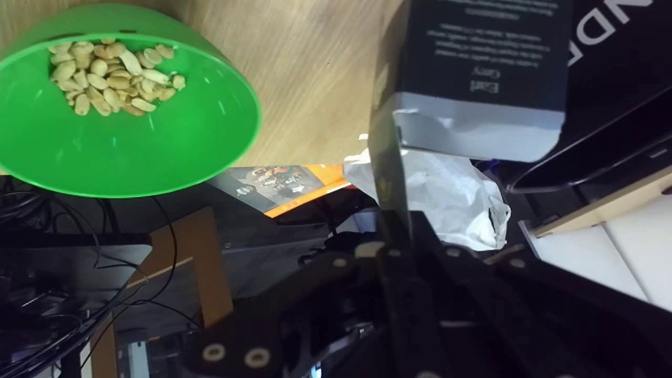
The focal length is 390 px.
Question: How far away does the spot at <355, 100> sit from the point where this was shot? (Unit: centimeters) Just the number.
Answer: 40.2

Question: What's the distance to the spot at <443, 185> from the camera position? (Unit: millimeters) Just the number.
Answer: 687

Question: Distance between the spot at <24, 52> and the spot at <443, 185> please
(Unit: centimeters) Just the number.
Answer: 61.7

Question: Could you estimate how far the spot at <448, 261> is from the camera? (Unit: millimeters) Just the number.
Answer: 125

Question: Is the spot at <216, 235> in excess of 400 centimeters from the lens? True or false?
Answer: false

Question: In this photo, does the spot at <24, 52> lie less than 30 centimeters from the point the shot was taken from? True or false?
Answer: true

